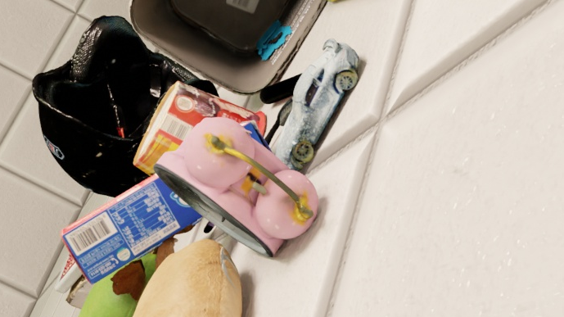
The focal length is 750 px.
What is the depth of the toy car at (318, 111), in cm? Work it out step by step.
Edges: (350, 45), (282, 161)
Actual size ≈ 11.4 cm
Apparent size = √((350 − 282)² + (161 − 45)²) = 134 px
Depth = focal length × actual size ÷ apparent size = 750 × 11.4 ÷ 134 = 63.8 cm
